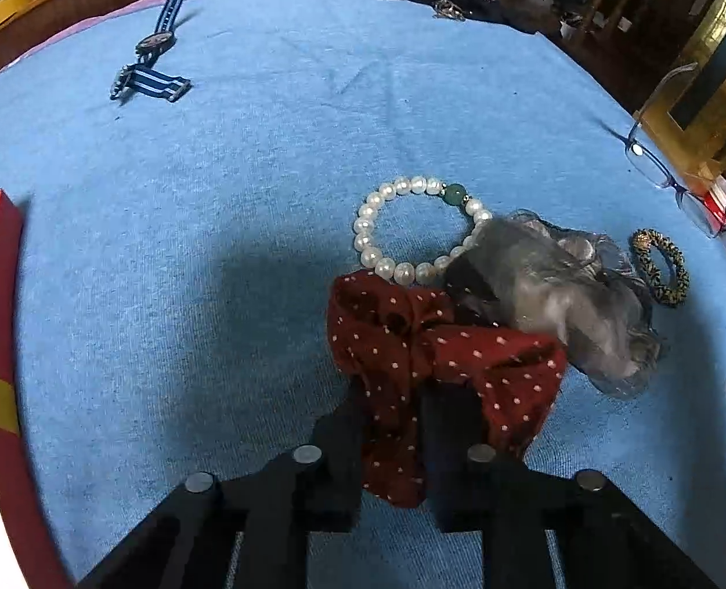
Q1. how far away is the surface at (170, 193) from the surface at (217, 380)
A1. Approximately 0.106 m.

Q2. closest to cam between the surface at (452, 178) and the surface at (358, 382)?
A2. The surface at (358, 382).

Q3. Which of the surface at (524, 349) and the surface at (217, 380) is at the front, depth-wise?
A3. The surface at (524, 349).

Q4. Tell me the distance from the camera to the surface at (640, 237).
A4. Approximately 0.189 m.

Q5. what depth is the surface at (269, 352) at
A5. Approximately 0.139 m.

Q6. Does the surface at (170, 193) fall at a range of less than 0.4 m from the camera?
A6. Yes.

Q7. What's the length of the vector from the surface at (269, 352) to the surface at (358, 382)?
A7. Approximately 0.044 m.

